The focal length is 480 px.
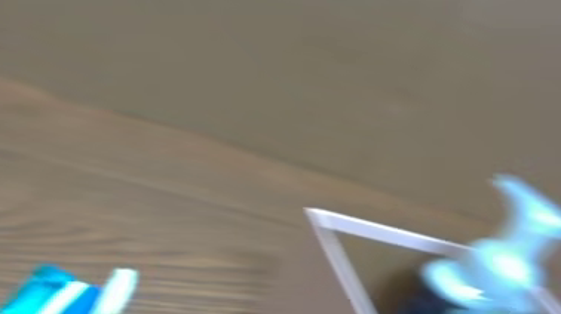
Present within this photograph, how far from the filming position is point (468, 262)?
342mm

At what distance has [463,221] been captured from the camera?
29.99 inches

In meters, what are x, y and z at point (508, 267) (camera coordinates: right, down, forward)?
(0.144, 0.072, 0.328)

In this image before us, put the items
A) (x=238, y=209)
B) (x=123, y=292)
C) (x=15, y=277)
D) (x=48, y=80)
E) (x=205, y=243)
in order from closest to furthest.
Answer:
(x=15, y=277) < (x=123, y=292) < (x=205, y=243) < (x=238, y=209) < (x=48, y=80)

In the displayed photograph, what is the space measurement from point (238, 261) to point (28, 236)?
0.18m

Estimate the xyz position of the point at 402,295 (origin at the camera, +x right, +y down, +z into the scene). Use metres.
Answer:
(0.099, 0.114, 0.406)

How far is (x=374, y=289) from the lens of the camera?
396 millimetres

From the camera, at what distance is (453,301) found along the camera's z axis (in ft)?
1.07

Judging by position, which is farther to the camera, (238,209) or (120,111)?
(120,111)

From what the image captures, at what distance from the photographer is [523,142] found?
75.5cm

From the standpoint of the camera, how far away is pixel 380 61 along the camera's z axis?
636 millimetres

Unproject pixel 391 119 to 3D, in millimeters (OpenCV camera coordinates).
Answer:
(145, -50, 682)

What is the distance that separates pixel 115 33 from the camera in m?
0.54

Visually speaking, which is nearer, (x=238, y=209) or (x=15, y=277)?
(x=15, y=277)

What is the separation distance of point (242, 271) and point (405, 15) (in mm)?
381

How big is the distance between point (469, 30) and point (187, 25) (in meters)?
0.35

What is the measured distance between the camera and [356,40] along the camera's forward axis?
0.61 metres

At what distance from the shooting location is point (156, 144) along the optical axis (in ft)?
1.80

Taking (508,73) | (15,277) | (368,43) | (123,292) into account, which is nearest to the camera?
(15,277)

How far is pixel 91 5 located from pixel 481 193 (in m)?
0.62

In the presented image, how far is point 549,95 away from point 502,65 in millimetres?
96

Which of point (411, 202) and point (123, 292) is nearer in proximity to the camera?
point (123, 292)

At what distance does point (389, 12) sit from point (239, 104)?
0.21 m
